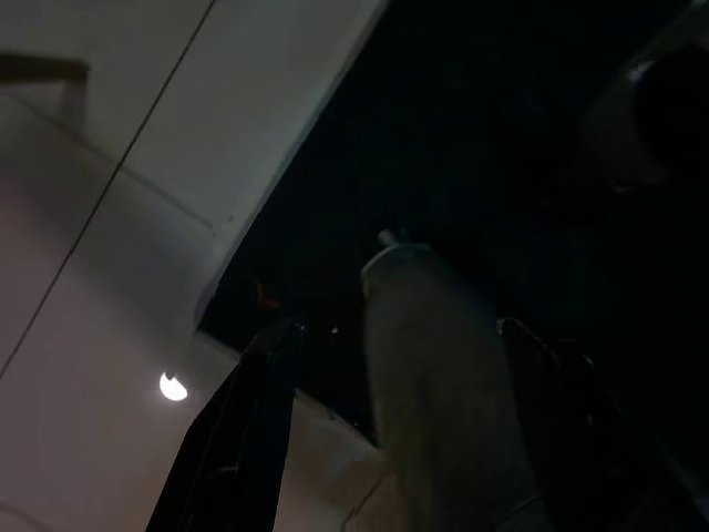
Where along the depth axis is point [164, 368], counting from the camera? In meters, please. Approximately 0.738 m.
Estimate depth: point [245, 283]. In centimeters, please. The camera is 71.2 cm from point [245, 283].
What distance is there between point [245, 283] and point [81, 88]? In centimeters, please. Looks like 37.8 cm.
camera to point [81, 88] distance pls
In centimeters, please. It's 66.6 cm away.
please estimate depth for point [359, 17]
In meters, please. It's about 0.639 m away.
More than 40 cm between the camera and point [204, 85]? yes
